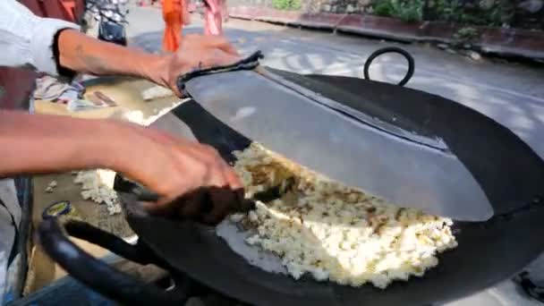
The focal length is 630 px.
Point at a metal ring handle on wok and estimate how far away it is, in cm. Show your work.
Pixel: (391, 51)
Opposite edges: (366, 61), (414, 64)
Size in pixels = √((414 - 366)² + (64 - 61)²) = 48 px
Physical size ≈ 9.0 cm
Depth = focal length × physical size / size in pixels = 630 × 9.0 / 48 = 118.1 cm
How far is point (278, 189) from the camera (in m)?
1.045
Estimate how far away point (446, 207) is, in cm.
74.2
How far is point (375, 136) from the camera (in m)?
0.782
